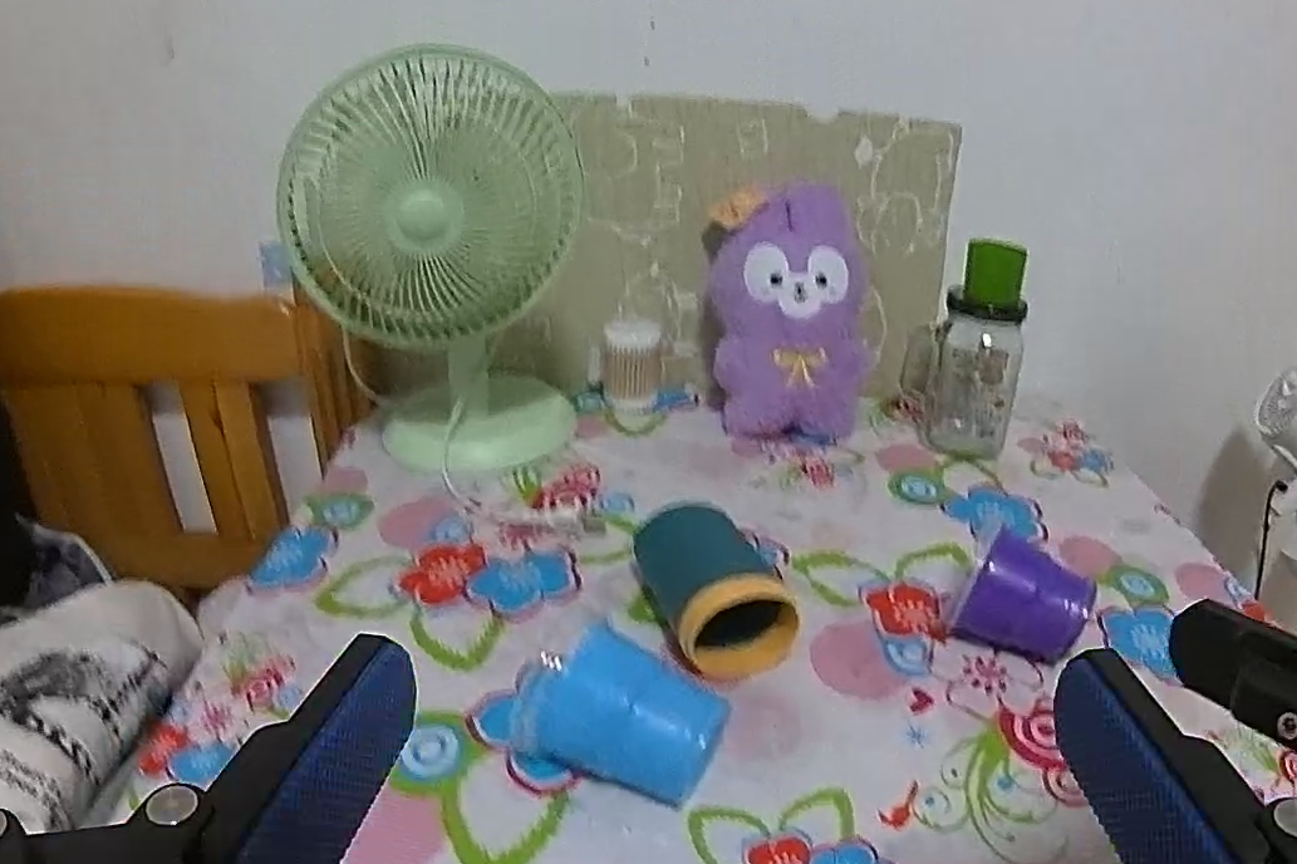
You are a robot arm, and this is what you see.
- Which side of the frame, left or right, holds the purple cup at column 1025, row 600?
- right
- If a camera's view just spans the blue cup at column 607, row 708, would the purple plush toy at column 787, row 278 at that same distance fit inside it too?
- no
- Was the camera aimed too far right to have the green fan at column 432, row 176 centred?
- yes
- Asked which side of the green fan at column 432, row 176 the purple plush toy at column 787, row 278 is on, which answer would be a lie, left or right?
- left
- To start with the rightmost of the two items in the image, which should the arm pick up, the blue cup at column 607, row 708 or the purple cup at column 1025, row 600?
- the purple cup
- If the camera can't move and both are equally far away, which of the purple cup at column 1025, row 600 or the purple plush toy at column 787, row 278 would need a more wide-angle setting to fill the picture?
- the purple plush toy
